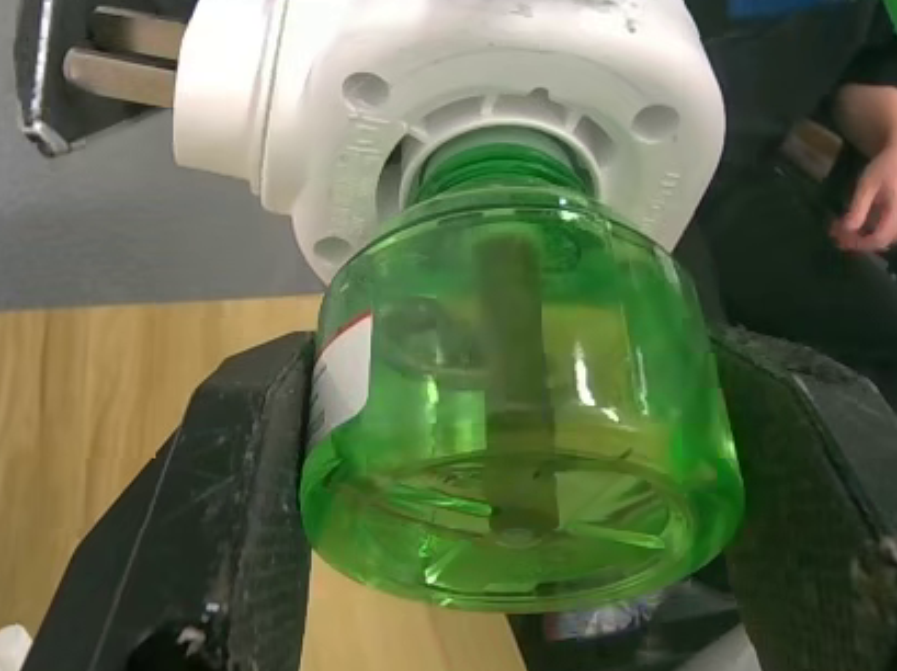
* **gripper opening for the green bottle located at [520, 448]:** 0.038 meters
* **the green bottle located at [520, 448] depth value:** 0.070 meters
